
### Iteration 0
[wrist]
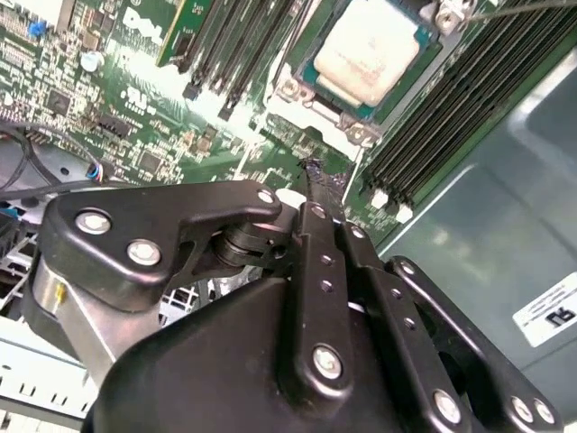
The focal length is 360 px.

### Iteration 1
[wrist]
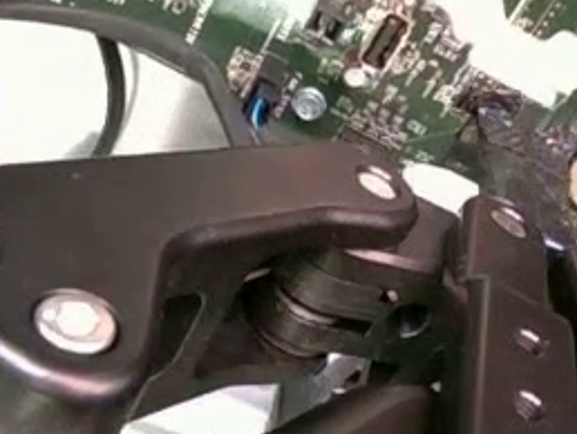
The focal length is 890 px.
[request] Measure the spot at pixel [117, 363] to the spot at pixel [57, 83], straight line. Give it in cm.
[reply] 17.3
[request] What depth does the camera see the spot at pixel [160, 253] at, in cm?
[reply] 8.7
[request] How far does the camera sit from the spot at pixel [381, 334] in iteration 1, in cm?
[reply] 11.4
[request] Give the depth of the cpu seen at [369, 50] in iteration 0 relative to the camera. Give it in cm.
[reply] 17.9
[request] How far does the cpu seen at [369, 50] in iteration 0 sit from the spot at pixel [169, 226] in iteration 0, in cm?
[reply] 14.7
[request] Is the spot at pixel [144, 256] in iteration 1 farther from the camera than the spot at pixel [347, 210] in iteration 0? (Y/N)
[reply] N
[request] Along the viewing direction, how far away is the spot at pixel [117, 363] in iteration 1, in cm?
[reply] 7.2
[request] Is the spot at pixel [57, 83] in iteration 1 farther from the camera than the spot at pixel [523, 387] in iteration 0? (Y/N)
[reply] Y
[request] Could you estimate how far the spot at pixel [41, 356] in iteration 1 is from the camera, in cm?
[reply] 7.0
